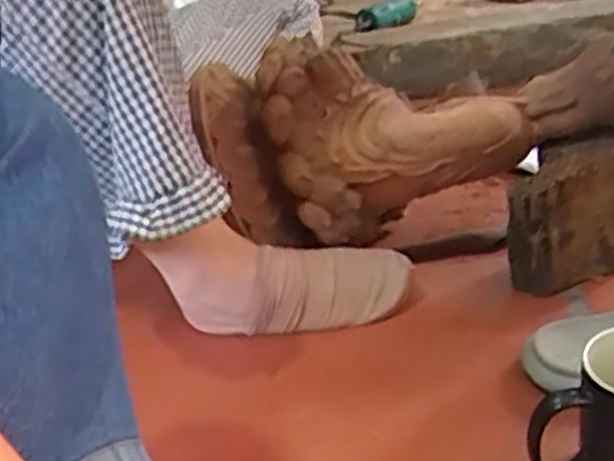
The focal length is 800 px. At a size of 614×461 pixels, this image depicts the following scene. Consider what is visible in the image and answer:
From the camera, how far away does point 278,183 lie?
73.3 cm

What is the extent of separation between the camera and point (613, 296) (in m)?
0.756

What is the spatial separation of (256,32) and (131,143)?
1.831ft

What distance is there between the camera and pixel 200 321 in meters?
0.753

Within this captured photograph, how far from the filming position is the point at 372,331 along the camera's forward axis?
739 mm

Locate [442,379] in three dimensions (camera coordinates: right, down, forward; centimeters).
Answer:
(11.3, 12.4, 66.2)

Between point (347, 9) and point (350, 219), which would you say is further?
point (347, 9)

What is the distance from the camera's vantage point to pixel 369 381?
67.4 cm

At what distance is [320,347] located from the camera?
2.387 ft

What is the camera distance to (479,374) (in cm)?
65.8

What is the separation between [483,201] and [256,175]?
1.068 feet

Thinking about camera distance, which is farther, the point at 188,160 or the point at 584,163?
the point at 584,163

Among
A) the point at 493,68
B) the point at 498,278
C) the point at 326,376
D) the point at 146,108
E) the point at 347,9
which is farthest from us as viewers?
the point at 347,9

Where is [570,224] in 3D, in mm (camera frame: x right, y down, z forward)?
(235, -5, 704)

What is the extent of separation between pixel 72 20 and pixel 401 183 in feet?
1.113

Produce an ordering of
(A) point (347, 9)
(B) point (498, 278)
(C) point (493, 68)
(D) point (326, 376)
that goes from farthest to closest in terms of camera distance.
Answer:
(A) point (347, 9) > (C) point (493, 68) > (B) point (498, 278) > (D) point (326, 376)

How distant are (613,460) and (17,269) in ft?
1.258

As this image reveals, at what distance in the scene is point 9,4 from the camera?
0.517 metres

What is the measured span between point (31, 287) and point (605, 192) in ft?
1.793

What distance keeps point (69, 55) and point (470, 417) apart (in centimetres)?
39.6

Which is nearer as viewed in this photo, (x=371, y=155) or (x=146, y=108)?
(x=146, y=108)

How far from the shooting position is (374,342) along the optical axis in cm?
72.5

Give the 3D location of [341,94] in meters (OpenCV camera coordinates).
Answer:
(0.030, -0.120, 0.701)
